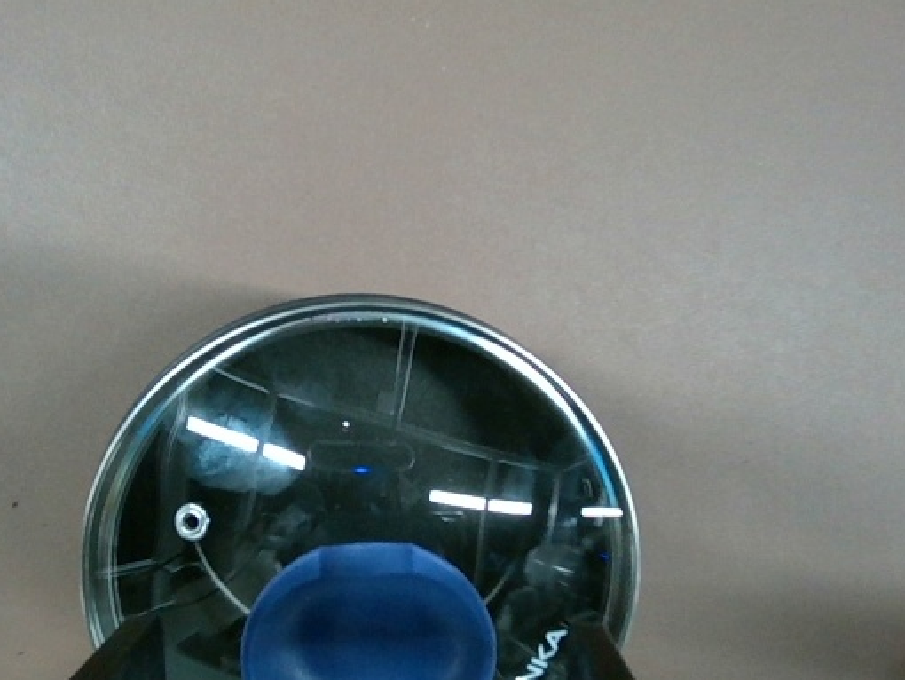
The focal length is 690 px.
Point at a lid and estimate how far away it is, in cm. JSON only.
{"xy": [330, 421], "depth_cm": 23.3}
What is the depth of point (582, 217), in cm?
28.3
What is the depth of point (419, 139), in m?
0.274
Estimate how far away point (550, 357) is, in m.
0.292
